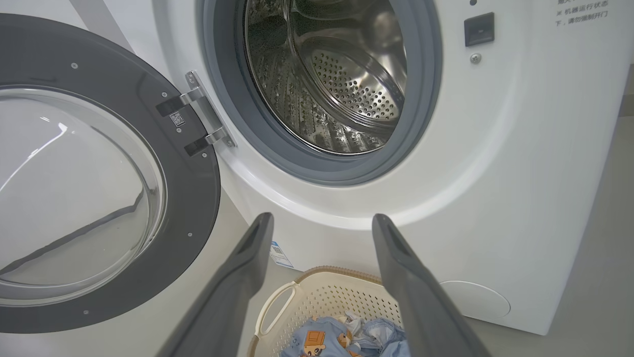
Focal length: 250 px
Question: Which one's further back, the point at x=538, y=195 or the basket at x=315, y=297?
[A] the basket at x=315, y=297 [B] the point at x=538, y=195
Answer: [A] the basket at x=315, y=297

Question: Work out how far the point at x=294, y=304 is from the camera's viewpoint.
[A] 0.239 m [B] 0.442 m
Answer: [B] 0.442 m

Question: From the camera, how far is the point at x=528, y=181?
[A] 0.497 m [B] 0.229 m
Answer: [B] 0.229 m

Question: How far away from the viewer does the point at x=148, y=200 sit?
[A] 0.130 m [B] 0.387 m [C] 0.187 m [D] 0.269 m
Answer: [B] 0.387 m

Question: Which is more close to camera, the point at x=292, y=75 or the point at x=218, y=40?
[A] the point at x=292, y=75 [B] the point at x=218, y=40
Answer: [B] the point at x=218, y=40

